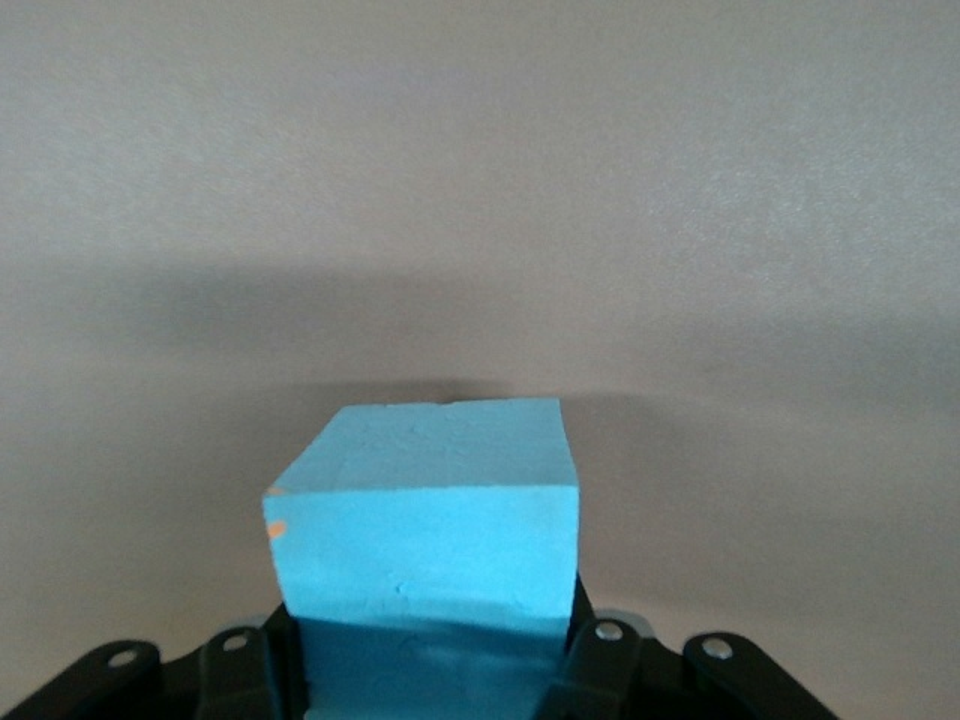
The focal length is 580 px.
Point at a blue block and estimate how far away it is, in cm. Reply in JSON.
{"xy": [422, 521], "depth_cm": 11.4}
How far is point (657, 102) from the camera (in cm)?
19.1
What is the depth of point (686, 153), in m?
0.193
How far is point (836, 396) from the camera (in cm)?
20.3
